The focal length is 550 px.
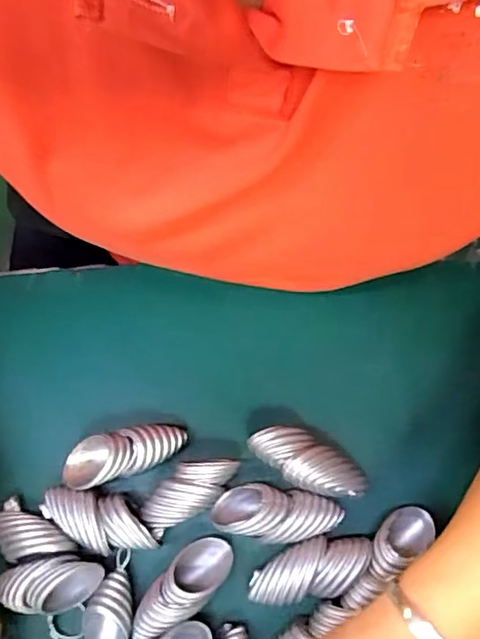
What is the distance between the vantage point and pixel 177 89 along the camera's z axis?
0.212m

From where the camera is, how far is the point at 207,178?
240 millimetres

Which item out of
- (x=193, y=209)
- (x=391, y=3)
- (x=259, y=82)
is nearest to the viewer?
(x=391, y=3)

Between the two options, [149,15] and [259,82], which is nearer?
[149,15]

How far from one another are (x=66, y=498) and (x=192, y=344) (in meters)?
0.109

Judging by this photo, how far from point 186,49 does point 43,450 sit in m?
0.238

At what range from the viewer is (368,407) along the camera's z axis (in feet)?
1.017

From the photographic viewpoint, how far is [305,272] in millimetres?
301

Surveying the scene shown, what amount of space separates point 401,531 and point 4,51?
0.278 meters

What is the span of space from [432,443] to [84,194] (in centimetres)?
22.4

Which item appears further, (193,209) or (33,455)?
(33,455)

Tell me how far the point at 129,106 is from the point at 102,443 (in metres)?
0.175

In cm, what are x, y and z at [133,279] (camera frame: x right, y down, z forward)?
(-6.6, -2.4, 34.2)

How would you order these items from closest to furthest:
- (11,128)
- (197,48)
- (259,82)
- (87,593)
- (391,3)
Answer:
(391,3)
(197,48)
(259,82)
(11,128)
(87,593)

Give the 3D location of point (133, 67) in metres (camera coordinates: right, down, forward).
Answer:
(-0.039, -0.093, 0.207)

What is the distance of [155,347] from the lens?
334 mm

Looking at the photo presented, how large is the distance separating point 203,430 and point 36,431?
0.097 metres

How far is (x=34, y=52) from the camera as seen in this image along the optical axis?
0.205 meters

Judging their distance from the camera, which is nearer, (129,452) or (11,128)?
(11,128)

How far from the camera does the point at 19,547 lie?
0.287 metres

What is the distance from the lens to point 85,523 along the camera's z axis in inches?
11.13

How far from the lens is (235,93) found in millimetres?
209

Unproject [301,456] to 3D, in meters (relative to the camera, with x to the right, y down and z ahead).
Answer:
(0.032, 0.072, 0.284)
